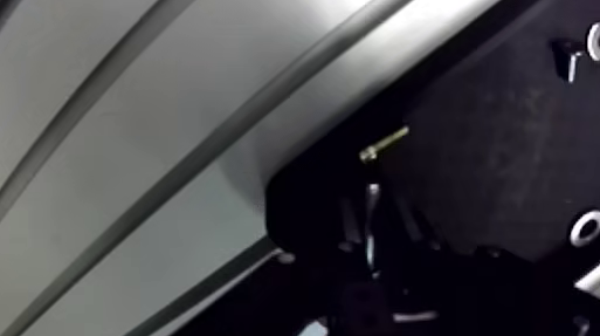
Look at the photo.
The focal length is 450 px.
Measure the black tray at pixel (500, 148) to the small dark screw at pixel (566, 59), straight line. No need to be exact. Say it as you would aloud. five centimetres
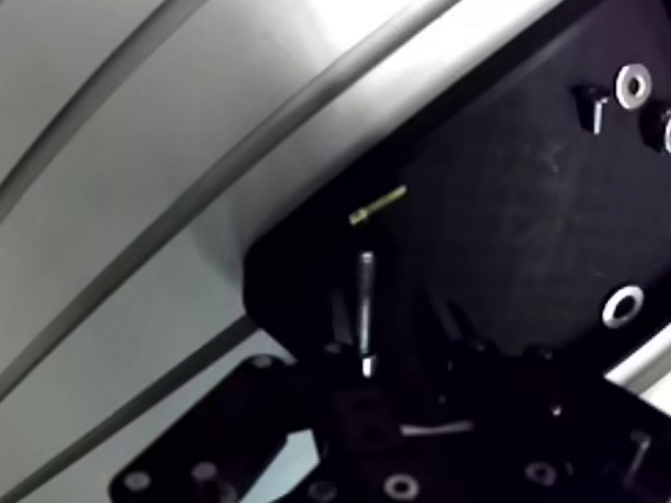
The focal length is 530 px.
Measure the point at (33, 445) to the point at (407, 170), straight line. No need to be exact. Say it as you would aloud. twenty-two centimetres
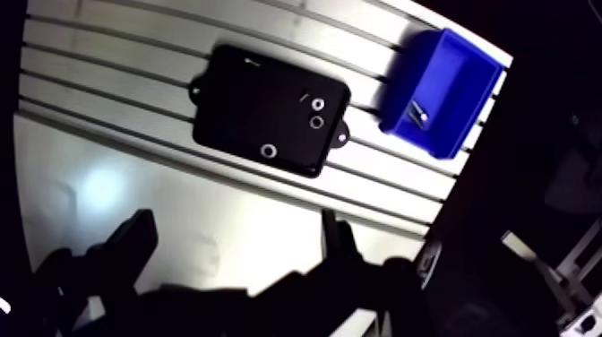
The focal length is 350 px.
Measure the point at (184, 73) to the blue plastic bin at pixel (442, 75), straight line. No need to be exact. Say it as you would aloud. thirty-eight centimetres
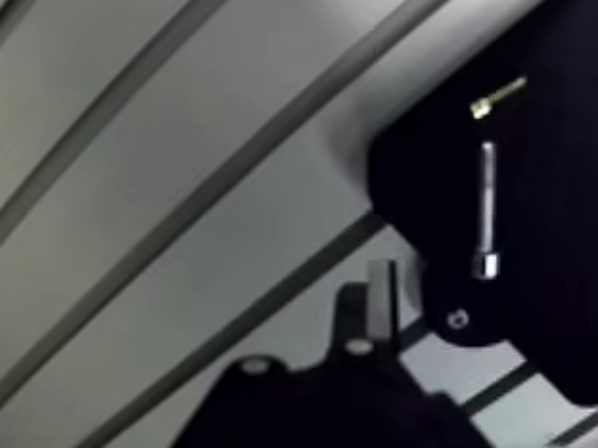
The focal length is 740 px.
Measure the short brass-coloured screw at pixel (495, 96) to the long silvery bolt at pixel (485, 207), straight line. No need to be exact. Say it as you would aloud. four centimetres
